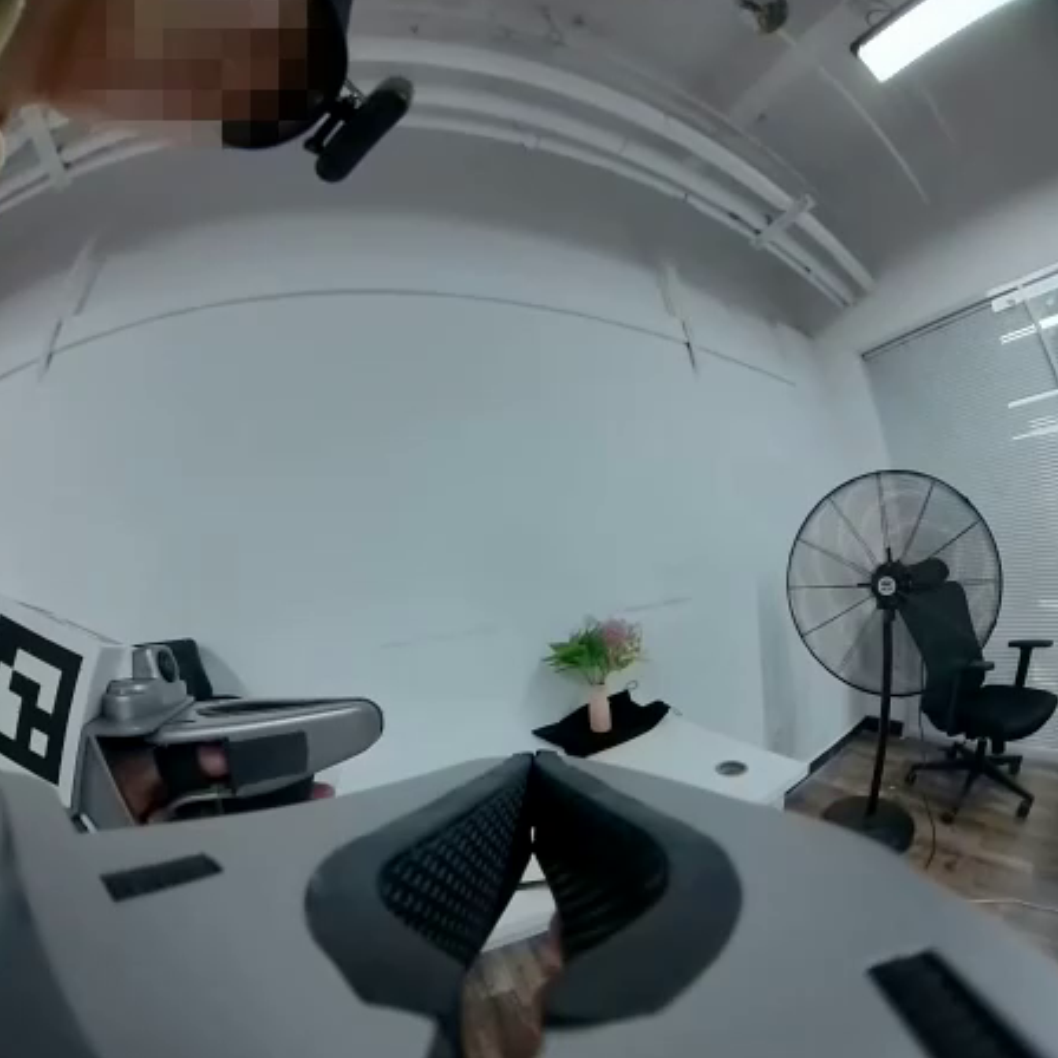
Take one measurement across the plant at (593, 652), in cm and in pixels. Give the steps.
True size ≈ 22.4 cm
Opposite edges: (565, 672), (635, 624)
Size in pixels = sqrt((635 - 565)^2 + (672 - 624)^2) = 85 px
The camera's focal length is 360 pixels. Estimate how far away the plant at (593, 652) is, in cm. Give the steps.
Distance from the camera = focal length * true size / size in pixels = 360 * 22.4 / 85 = 94.9 cm
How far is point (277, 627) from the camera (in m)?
0.756
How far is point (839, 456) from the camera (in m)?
1.770
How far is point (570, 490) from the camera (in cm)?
106.0
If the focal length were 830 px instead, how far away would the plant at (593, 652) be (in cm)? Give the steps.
Distance from the camera = focal length * true size / size in pixels = 830 * 22.4 / 85 = 218.7 cm
